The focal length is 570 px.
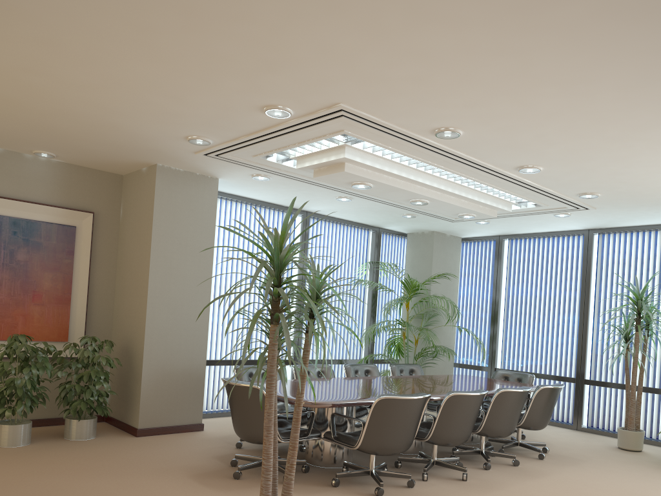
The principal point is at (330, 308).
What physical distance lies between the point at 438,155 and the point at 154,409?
13.4ft

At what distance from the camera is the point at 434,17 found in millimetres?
2934

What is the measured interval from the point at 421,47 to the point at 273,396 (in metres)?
2.14

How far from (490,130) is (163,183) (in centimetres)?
366

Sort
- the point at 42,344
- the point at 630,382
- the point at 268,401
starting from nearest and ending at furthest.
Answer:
the point at 268,401
the point at 42,344
the point at 630,382

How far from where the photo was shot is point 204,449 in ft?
19.5

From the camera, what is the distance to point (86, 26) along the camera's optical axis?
10.8ft

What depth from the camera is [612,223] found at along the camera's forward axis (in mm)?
8014

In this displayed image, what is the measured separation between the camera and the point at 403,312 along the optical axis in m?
10.1

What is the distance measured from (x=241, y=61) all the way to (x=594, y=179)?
156 inches

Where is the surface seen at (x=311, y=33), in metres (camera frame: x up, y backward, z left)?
(1.54, -3.18, 0.11)

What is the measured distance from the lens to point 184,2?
116 inches

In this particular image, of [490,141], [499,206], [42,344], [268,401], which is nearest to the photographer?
[268,401]

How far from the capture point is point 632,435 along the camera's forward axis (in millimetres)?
7257

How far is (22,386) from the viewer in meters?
5.43

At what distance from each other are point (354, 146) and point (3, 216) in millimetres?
3877

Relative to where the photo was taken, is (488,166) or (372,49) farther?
(488,166)

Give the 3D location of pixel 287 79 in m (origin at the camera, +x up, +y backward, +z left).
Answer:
(1.54, -3.82, 0.29)

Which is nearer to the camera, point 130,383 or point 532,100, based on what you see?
point 532,100

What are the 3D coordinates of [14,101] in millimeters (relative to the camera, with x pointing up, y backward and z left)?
(1680, -4626, 2568)

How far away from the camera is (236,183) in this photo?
23.1ft

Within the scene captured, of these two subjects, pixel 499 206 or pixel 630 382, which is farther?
pixel 630 382

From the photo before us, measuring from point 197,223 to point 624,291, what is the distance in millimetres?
6117
